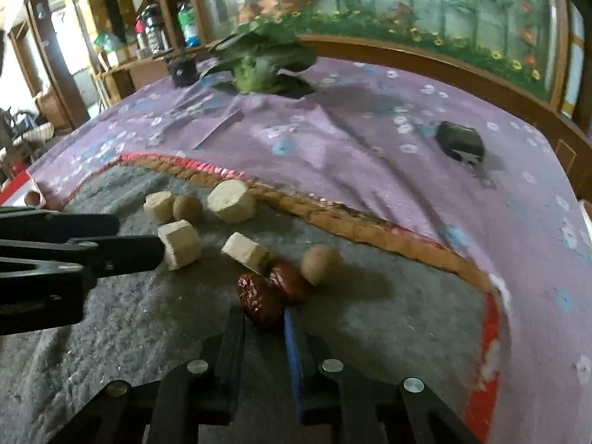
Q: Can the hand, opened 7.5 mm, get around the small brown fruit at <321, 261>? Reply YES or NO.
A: NO
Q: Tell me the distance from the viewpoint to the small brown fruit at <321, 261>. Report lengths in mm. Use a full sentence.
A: The small brown fruit at <321, 261> has a depth from the camera of 129 mm.
